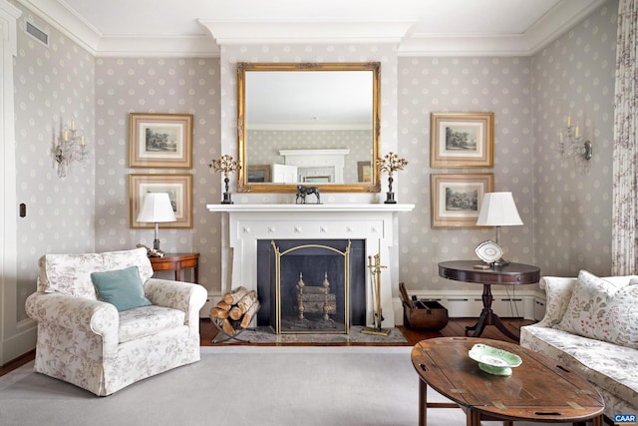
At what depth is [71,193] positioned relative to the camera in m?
3.90

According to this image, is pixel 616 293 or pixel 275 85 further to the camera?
pixel 275 85

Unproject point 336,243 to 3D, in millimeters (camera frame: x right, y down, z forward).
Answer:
(186, 330, 3939)

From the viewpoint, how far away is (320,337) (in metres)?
3.62

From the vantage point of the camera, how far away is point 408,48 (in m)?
4.29

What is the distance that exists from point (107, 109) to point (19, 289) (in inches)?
86.6

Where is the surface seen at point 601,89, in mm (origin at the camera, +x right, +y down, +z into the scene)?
(2485, -1087, 3244)

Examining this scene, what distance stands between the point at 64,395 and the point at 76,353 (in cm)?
27

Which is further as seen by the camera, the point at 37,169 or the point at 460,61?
the point at 460,61

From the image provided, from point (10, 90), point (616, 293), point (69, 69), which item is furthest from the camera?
point (69, 69)

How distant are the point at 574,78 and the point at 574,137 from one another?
59 cm

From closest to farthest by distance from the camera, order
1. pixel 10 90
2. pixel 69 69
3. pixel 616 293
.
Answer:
pixel 616 293
pixel 10 90
pixel 69 69

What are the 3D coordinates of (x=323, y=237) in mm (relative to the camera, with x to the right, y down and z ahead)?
(48, 265, 3920)

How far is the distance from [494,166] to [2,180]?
4.85 m

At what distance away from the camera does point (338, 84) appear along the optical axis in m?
4.03

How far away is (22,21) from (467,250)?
4977mm

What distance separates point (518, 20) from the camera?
3.88m

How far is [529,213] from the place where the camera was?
170 inches

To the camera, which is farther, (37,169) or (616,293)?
(37,169)

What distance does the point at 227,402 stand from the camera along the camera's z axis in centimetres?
241

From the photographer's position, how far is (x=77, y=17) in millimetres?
3762

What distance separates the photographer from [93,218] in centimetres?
431

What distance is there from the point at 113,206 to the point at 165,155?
859 millimetres
